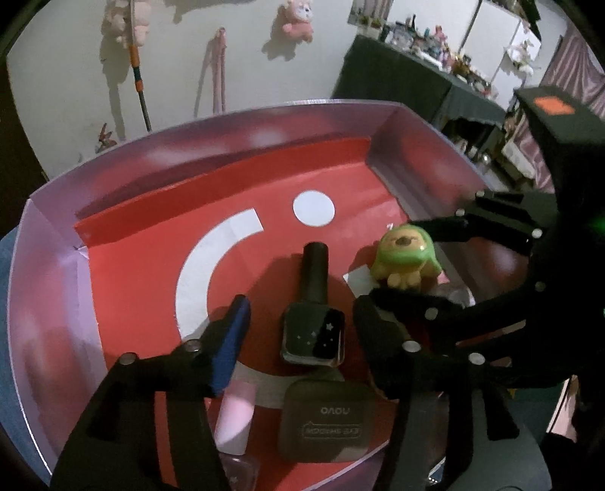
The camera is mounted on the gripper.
Find the depth of the pink-capped bottle near (235,419). Round it. Reply in plain English.
About 8 centimetres from the camera.
Distance between pixel (174,271) and the pink-capped bottle near (235,419) please
Round it. Reply in plain English.
About 10 centimetres apart.
camera to the pale purple box near (189,143) distance pls
Round it. Reply in plain English.
I'd estimate 12 centimetres.
At what distance from the camera does the dark eyeshadow case near (326,419) appear? Round it. Reply in plain English.
Maybe 9 centimetres.
What's the depth to the dark nail polish bottle near (314,320)? Round it. Reply in plain English.
11 centimetres or so.
So how much further back is pixel (174,271) than pixel (241,313), then? Round it. Reply in plain English.
Roughly 3 centimetres farther from the camera.
